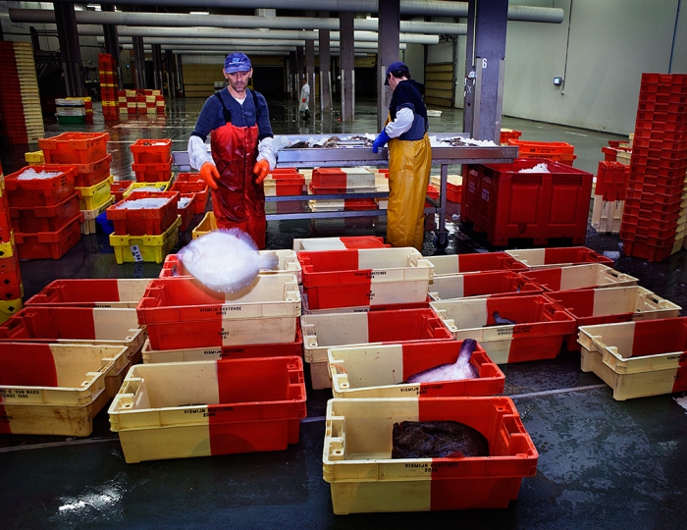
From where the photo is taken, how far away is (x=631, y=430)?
3.09m

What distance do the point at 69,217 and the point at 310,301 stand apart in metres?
3.96

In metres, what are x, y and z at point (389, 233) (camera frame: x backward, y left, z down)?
(-5.64, -0.46, -0.32)

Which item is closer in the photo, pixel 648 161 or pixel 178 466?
pixel 178 466

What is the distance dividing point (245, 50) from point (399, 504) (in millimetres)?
32694

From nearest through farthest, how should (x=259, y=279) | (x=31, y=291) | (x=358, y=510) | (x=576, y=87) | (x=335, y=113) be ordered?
(x=358, y=510) → (x=259, y=279) → (x=31, y=291) → (x=576, y=87) → (x=335, y=113)

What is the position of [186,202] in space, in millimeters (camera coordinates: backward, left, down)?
(-7062, 1984, -790)

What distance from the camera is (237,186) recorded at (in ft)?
14.0

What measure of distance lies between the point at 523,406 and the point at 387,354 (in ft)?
2.98

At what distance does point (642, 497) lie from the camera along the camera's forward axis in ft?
8.48

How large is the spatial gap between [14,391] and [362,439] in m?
1.85

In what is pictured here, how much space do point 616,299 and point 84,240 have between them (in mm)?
5780

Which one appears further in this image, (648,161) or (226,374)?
(648,161)

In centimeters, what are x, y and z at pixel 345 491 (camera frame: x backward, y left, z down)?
(-237, -1, 96)

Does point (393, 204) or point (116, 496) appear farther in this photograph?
point (393, 204)

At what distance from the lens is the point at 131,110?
25.3m

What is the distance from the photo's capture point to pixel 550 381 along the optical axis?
361cm

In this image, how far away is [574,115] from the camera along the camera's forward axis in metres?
17.9

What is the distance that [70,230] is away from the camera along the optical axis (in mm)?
6344

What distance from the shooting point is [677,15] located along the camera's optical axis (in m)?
13.1

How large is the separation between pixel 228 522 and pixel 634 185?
203 inches

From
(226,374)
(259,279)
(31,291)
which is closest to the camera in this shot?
(226,374)

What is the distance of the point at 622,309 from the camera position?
430 cm
